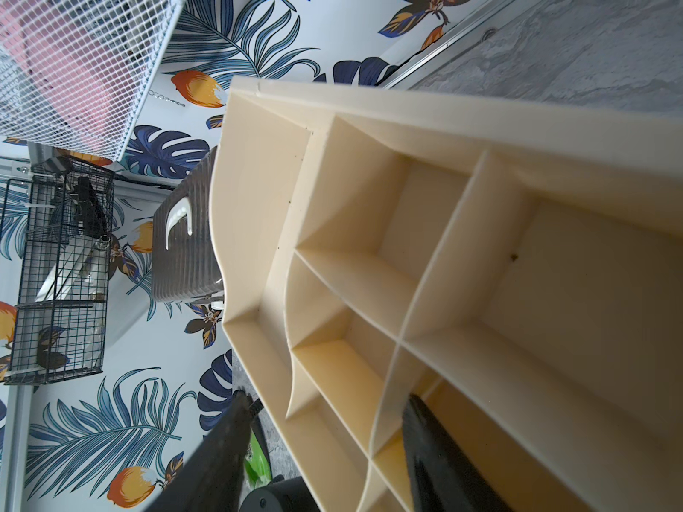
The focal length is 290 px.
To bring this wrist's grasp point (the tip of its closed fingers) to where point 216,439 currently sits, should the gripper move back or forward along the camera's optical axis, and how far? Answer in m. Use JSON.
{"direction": "back", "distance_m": 0.023}

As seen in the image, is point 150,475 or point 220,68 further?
point 150,475

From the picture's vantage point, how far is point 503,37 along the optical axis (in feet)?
1.067

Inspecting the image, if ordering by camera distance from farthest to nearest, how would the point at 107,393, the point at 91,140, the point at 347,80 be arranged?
1. the point at 107,393
2. the point at 347,80
3. the point at 91,140

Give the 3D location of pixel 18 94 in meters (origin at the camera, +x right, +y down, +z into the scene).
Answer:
(-0.289, -0.135, 0.241)

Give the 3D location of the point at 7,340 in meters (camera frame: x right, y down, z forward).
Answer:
(-0.607, 0.144, 0.495)

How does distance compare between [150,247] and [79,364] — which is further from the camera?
[150,247]

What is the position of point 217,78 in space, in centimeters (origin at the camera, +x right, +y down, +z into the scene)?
(-19.0, -25.2, 42.3)

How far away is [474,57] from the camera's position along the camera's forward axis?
0.344 meters

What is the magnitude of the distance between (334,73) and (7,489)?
84.1 centimetres

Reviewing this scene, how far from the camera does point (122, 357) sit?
2.030ft

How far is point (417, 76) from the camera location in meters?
0.397

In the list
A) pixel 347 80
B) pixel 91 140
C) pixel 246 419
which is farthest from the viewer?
pixel 347 80

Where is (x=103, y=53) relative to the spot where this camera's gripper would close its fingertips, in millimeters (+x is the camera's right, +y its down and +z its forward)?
(-181, -196, 116)

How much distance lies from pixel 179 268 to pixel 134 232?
365mm

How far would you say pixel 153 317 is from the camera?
2.210 feet

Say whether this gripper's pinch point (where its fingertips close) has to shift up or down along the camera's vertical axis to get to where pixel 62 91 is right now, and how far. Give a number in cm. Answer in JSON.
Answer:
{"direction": "up", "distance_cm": 18.6}

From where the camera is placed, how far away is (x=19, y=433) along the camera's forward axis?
1.571ft

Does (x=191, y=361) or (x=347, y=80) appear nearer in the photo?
(x=347, y=80)

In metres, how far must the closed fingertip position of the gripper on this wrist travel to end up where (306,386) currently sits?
0.058

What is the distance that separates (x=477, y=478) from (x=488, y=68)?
1.284 feet

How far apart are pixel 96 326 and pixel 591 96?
2.435 ft

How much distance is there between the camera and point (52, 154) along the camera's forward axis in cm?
48.0

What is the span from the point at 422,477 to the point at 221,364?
2.628 ft

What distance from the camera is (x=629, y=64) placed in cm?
25.7

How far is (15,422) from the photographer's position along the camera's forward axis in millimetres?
474

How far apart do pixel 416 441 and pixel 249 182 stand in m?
0.136
